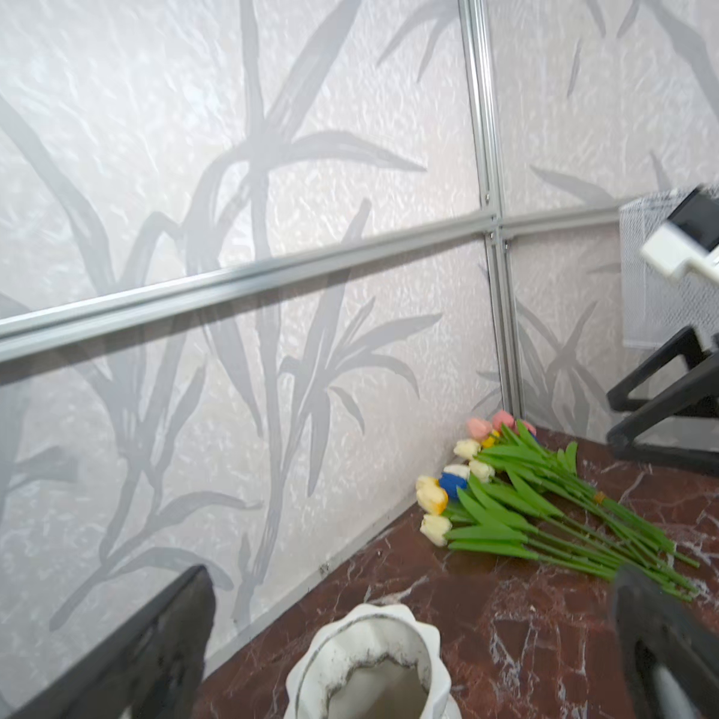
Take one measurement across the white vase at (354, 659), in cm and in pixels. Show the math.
Physical size ≈ 6.5 cm
Opposite edges: (299, 659), (441, 659)
Size in the image = 441 − 299 = 142 px
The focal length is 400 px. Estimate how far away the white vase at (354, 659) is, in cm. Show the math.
Distance = focal length × physical size / size in the image = 400 × 6.5 / 142 = 18.3 cm
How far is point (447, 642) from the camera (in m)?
0.436
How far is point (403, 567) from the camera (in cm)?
54.2
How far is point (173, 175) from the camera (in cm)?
42.4
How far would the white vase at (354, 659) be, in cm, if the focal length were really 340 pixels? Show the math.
Distance = focal length × physical size / size in the image = 340 × 6.5 / 142 = 15.6 cm
